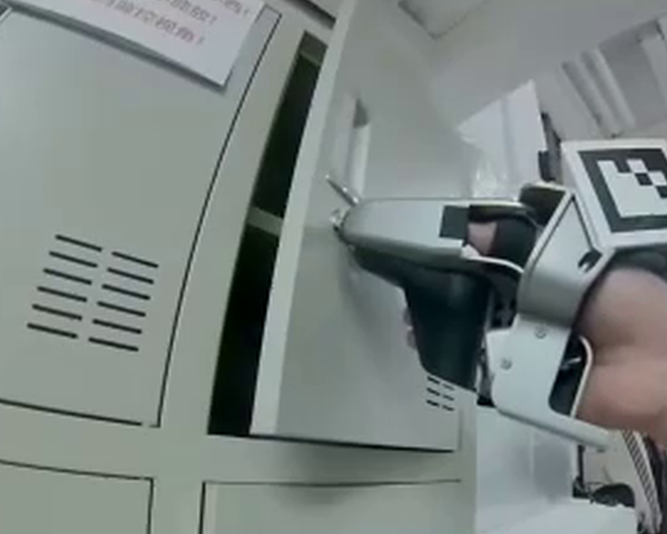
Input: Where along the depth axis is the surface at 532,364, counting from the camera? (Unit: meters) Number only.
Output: 0.15
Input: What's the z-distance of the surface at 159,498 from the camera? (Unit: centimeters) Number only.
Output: 18
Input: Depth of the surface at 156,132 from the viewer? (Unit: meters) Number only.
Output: 0.27
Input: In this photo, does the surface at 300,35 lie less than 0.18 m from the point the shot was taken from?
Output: No.
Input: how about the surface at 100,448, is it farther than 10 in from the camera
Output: No.
